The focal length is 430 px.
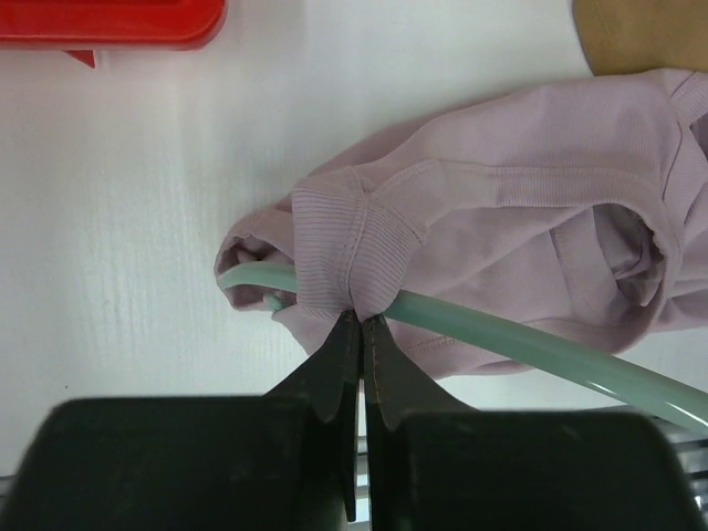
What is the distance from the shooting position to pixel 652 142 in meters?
0.248

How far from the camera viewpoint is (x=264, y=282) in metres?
0.181

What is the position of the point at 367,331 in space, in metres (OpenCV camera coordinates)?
(0.002, 0.018, 0.121)

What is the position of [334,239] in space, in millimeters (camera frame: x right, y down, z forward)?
(-8, -9, 147)

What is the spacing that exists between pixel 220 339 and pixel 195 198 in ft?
0.288

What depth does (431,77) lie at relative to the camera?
0.865ft

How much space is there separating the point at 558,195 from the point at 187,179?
0.704 ft

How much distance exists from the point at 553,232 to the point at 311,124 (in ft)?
0.522

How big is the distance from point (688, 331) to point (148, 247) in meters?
0.397

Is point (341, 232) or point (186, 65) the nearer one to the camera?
point (341, 232)

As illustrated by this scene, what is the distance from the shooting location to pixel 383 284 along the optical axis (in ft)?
0.465

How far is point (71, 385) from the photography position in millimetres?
259

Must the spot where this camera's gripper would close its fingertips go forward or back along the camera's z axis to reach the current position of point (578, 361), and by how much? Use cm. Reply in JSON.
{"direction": "back", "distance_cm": 3.3}

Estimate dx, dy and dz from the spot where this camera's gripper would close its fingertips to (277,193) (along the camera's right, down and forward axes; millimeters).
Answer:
(-51, -63, 111)

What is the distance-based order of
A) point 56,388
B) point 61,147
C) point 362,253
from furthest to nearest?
point 56,388
point 61,147
point 362,253

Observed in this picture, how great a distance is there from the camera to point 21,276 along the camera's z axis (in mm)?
243

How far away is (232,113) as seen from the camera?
9.71 inches

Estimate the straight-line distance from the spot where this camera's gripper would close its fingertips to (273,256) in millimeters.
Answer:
98

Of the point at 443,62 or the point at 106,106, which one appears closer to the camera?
the point at 106,106

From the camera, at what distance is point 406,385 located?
0.084 metres

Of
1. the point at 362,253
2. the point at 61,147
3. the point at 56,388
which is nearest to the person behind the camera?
the point at 362,253

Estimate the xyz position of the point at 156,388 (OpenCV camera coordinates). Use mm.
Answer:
(-127, 77, 269)

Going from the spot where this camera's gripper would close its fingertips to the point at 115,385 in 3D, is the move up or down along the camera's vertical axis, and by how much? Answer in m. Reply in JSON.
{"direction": "down", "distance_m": 0.054}

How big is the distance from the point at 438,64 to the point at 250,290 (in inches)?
6.93

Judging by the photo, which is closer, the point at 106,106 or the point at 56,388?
the point at 106,106

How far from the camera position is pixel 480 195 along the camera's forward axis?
24.7 centimetres
